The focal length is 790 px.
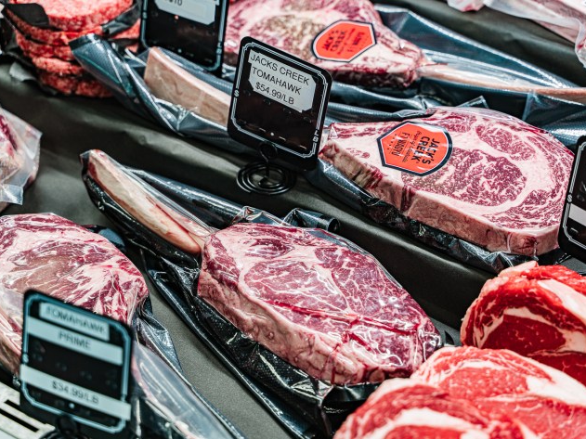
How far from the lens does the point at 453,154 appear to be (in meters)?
2.36

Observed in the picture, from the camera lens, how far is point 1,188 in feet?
8.38

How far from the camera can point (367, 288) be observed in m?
2.05

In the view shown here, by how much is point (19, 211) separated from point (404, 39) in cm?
156

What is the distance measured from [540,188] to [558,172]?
10cm

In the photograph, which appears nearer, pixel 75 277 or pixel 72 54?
pixel 75 277

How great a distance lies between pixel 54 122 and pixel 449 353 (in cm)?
179

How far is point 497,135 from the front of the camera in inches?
94.8

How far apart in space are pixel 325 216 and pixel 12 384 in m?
0.99

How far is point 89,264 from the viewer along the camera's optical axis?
2.11m

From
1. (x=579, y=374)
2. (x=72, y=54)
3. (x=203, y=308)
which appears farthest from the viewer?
(x=72, y=54)

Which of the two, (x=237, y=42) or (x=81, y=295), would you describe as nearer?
(x=81, y=295)

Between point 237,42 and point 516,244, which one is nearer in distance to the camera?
point 516,244

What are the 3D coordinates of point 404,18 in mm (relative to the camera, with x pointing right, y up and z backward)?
(434, 785, -3065)

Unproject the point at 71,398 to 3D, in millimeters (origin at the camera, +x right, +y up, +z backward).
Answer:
(-462, -373, -1634)

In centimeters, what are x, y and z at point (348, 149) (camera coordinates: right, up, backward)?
(17, 21, -238)

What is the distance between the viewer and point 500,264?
216cm

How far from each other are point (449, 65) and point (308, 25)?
538 millimetres

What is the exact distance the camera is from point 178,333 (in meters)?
2.21

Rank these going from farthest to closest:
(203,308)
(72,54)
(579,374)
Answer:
1. (72,54)
2. (203,308)
3. (579,374)

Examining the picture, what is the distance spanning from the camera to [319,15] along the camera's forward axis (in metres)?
2.96

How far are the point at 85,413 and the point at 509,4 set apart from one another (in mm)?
2231

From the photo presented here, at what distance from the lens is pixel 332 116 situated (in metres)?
2.64
